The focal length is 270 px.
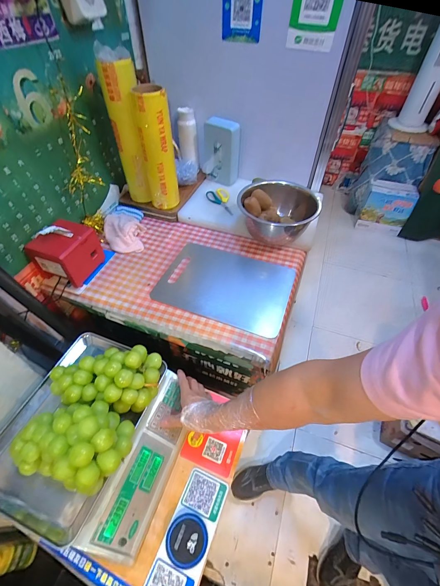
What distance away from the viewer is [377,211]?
7.351 feet

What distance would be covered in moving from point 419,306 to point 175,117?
1876 millimetres

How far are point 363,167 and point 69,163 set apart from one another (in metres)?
2.50

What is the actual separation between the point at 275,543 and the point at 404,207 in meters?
2.37

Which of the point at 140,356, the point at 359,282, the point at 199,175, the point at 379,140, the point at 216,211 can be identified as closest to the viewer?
the point at 140,356

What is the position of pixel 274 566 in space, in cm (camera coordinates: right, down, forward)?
(19.6, 98.4, 96.4)

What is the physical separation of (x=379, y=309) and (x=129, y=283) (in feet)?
5.80

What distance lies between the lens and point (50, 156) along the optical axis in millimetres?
645

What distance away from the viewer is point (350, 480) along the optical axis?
0.64 metres

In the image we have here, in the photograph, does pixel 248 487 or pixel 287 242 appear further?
pixel 248 487

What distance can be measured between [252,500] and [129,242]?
3.563ft

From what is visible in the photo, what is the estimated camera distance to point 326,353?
5.326 ft

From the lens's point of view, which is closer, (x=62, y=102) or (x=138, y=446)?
(x=138, y=446)

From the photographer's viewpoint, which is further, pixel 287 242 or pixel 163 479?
pixel 287 242

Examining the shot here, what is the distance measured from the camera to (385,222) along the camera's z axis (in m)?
2.26

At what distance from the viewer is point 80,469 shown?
1.247 feet

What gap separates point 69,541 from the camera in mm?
434

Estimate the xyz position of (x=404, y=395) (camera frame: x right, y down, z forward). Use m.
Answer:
(0.176, 0.098, 0.255)

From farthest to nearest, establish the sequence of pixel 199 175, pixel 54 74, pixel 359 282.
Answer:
1. pixel 359 282
2. pixel 199 175
3. pixel 54 74

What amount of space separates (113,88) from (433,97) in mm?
2194

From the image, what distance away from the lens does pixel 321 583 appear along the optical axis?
0.91m

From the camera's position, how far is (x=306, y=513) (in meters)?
1.04

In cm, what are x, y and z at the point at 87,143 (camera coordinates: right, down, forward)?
(-36.0, -40.9, 73.2)
